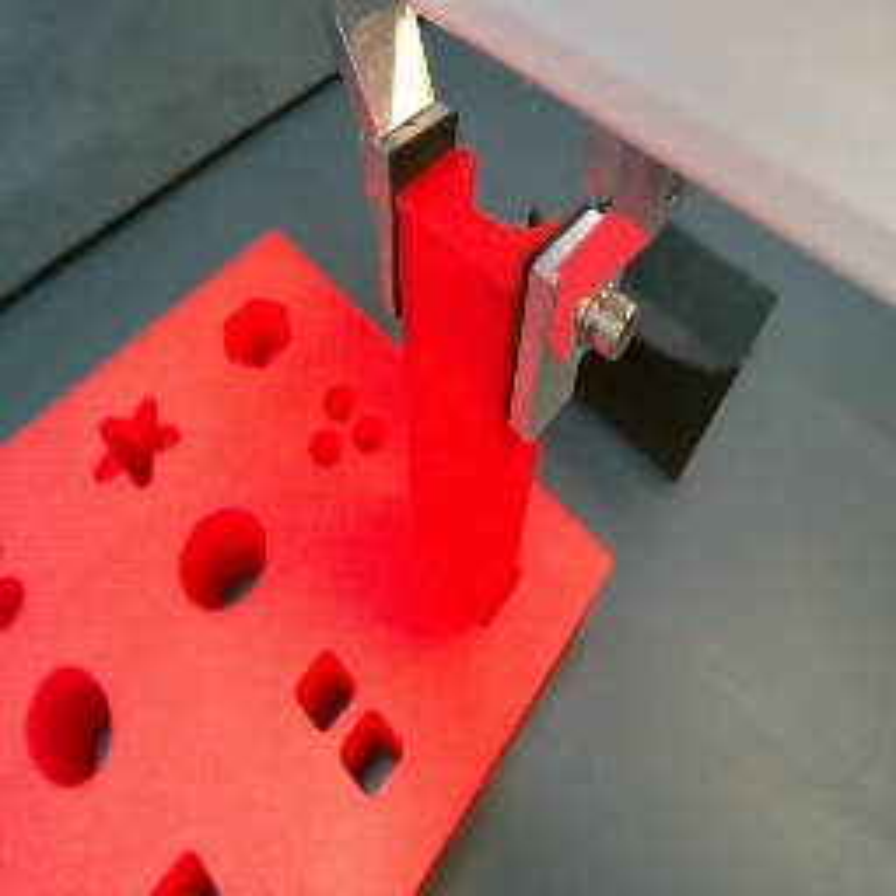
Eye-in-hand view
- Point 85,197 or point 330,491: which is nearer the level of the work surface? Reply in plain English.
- It's point 85,197.
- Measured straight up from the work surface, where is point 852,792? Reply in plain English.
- Its height is 0 centimetres.
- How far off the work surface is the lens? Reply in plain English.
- It's 25 centimetres up.
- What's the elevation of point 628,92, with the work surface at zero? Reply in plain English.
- It's 21 centimetres up.
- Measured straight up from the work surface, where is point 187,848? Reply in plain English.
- It's 5 centimetres up.
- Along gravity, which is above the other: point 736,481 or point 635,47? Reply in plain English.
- Point 635,47 is higher.
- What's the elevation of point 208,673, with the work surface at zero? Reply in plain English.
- It's 5 centimetres up.
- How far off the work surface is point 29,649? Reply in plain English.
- Its height is 5 centimetres.
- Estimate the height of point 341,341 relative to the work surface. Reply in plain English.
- It's 5 centimetres up.
